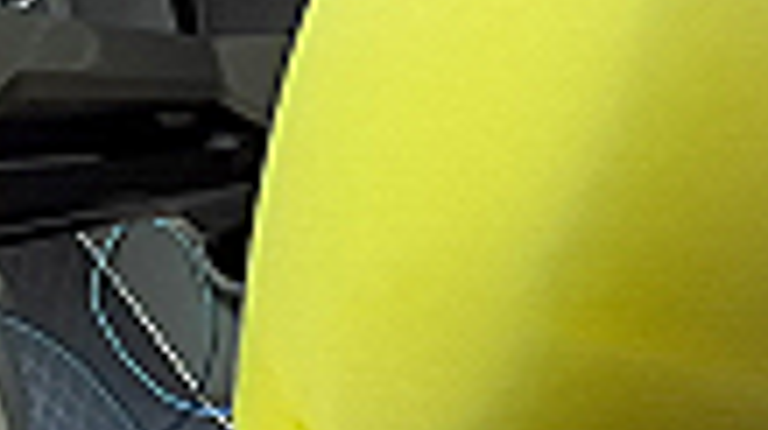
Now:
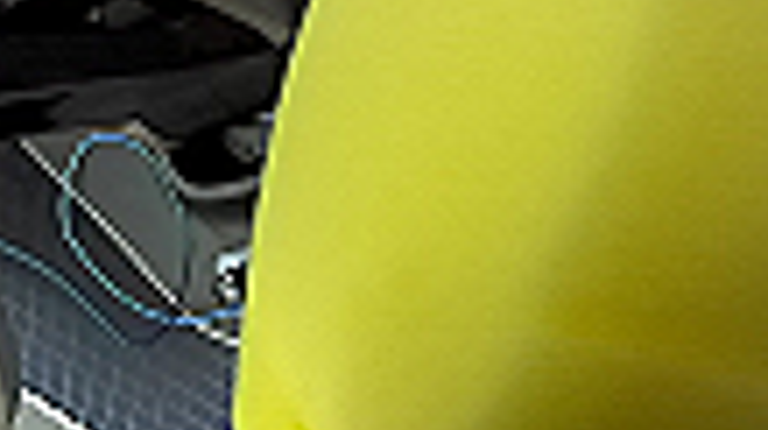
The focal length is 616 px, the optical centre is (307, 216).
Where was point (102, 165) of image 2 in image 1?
[138, 247]
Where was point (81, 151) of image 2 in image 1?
[120, 231]
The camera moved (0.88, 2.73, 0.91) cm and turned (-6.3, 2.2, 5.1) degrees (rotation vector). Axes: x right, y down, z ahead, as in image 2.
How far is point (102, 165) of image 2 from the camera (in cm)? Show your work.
Same point in image 1: (138, 247)
Lens distortion: small
With the camera's turn undone = (138, 247) rotated by (6.3, -2.2, -5.1) degrees = (113, 195)
Parallax in y = 195 − 165 = 30 px
Pixels from centre = 195 − 216 = -21 px
Depth = (focal length × move down − pixels from centre × move ahead) / parallax = (616 × 2.73 − (-21) × 0.91) / 30 = (1681.68 − (-19.11)) / 30 = 1700.79 / 30 = 56.7 cm
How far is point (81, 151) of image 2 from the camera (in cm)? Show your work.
Same point in image 1: (120, 231)
Lens distortion: small
With the camera's turn undone = (120, 231) rotated by (6.3, -2.2, -5.1) degrees = (93, 181)
Parallax in y = 181 − 151 = 30 px
Pixels from centre = 181 − 216 = -35 px
Depth = (focal length × move down − pixels from centre × move ahead) / parallax = (616 × 2.73 − (-35) × 0.91) / 30 = (1681.68 − (-31.85)) / 30 = 1713.53 / 30 = 57.1 cm
